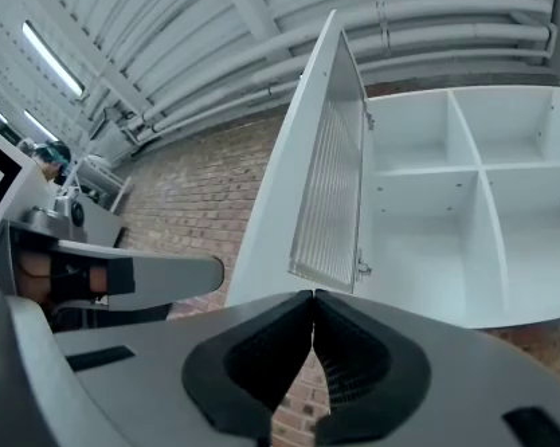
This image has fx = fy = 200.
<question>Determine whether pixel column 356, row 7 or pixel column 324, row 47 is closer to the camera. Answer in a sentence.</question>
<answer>Pixel column 324, row 47 is nearer.</answer>
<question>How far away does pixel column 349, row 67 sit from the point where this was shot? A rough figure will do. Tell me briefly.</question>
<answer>Maybe 15 in.</answer>
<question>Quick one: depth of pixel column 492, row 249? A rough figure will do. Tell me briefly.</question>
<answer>Around 11 in.</answer>
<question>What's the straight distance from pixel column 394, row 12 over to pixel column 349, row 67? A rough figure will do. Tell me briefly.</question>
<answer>roughly 29 in</answer>
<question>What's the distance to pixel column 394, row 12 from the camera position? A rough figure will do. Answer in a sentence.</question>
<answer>Its depth is about 22 in.</answer>
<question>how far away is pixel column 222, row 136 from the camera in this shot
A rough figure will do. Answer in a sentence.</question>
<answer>The camera is 62 in from pixel column 222, row 136.</answer>
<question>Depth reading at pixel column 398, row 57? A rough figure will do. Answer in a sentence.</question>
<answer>It's 31 in away.</answer>
